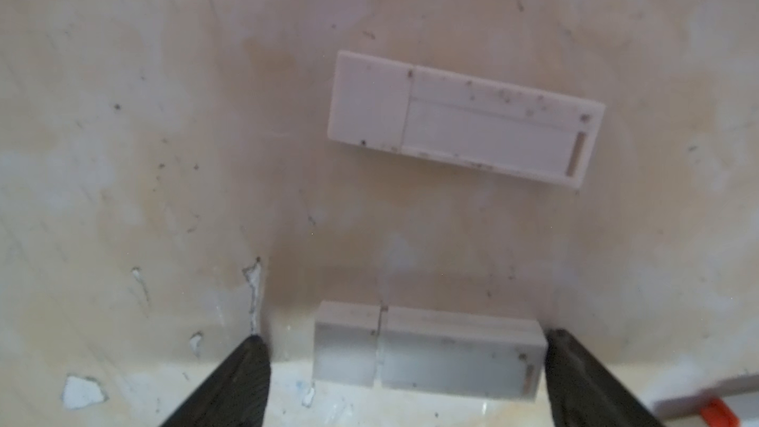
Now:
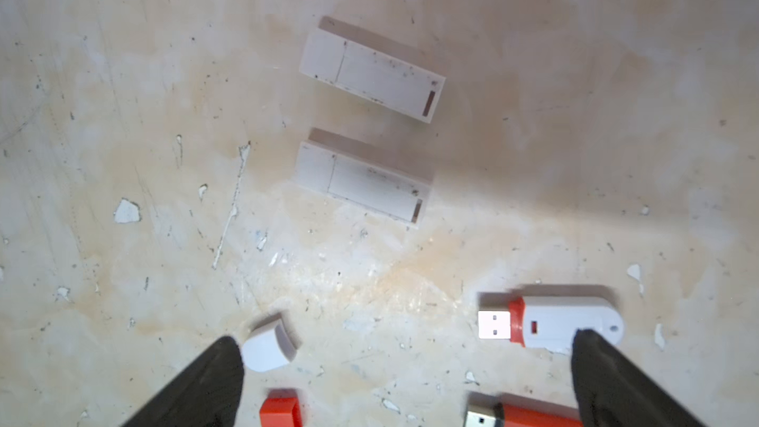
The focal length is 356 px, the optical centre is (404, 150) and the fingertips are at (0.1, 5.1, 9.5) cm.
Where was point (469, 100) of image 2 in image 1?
[630, 129]
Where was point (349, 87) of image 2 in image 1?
[427, 150]
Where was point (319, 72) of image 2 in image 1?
[369, 133]
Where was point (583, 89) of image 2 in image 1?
out of view
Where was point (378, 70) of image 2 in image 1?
[479, 112]
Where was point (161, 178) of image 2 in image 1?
[122, 336]
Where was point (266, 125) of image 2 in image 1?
[281, 227]
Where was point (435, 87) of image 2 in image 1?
[586, 125]
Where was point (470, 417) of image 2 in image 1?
out of view
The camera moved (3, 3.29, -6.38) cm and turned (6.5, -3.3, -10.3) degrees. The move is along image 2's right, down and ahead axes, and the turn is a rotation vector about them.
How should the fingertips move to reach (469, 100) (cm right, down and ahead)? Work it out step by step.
In image 1: (630, 129)
Lens distortion: small
With the camera's turn undone = (630, 129) rotated by (-6.5, 3.3, 10.3) degrees = (658, 214)
Disparity in x = 658 − 469 = 189 px
Pixels from centre = 658 − 404 = 254 px
Depth = (focal length × move right − pixels from centre × move ahead) / disparity = (356 × 3 − 254 × (-6.38)) / 189 = (1068 − (-1620.52)) / 189 = 2688.52 / 189 = 14.2 cm
Right of the camera ≈ 2.6 cm
Down from the camera ≈ -1.8 cm
From the fingertips = (right, down, depth) − fingertips = (2.6, -1.8, 14.2) − (0.1, 5.1, 9.5) = (2.5, -6.9, 4.7) cm
Would closing now pinch that exact spot? no
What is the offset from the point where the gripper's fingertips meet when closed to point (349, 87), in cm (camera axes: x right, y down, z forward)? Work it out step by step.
In image 1: (427, 150)
Lens distortion: small
With the camera's turn undone = (427, 150) rotated by (-6.5, 3.3, 10.3) degrees = (444, 197)
Disparity in y = 197 − 87 = 110 px
Pixels from centre = 197 − 150 = 47 px
Depth = (focal length × move down − pixels from centre × move ahead) / disparity = (356 × 3.29 − 47 × (-6.38)) / 110 = (1171.24 − (-299.86)) / 110 = 1471.1 / 110 = 13.4 cm
Right of the camera ≈ -2.1 cm
Down from the camera ≈ -2.2 cm
From the fingertips = (right, down, depth) − fingertips = (-2.1, -2.2, 13.4) − (0.1, 5.1, 9.5) = (-2.2, -7.3, 3.9) cm
Would closing now pinch that exact spot? no
